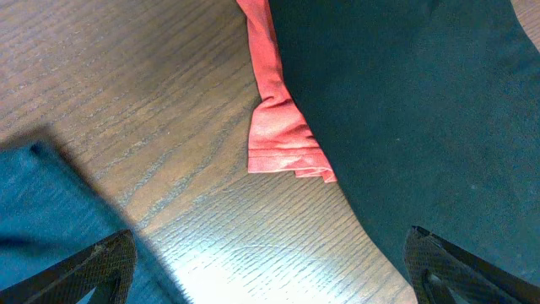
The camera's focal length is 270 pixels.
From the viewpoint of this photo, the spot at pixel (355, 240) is 24 cm away.
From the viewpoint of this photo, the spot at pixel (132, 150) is 21 cm away.
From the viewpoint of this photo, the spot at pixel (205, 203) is 22 cm away.
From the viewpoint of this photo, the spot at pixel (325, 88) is 23 cm away.
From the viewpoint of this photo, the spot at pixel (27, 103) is 20 cm away.
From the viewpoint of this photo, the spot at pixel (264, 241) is 22 cm away.
